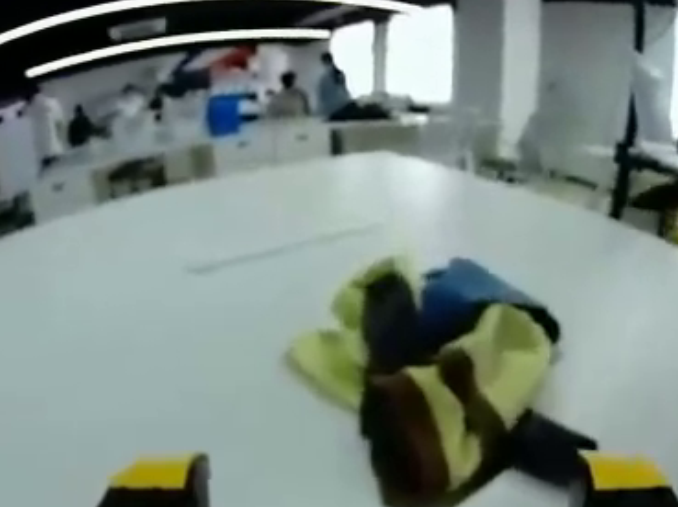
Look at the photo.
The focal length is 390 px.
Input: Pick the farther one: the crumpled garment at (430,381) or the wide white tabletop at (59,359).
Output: Looking at the crumpled garment at (430,381) and the wide white tabletop at (59,359), the one further back is the wide white tabletop.
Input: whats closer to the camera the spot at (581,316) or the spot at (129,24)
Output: Out of the spot at (581,316) and the spot at (129,24), closest to the camera is the spot at (581,316).
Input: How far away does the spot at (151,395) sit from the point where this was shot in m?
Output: The range from the camera to the spot at (151,395) is 0.268 m.
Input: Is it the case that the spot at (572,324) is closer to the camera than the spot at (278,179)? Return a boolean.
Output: True
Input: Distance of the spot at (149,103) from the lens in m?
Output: The camera is separated from the spot at (149,103) by 5.424 m.
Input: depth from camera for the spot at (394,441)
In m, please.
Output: The z-distance from the camera to the spot at (394,441) is 0.199 m.
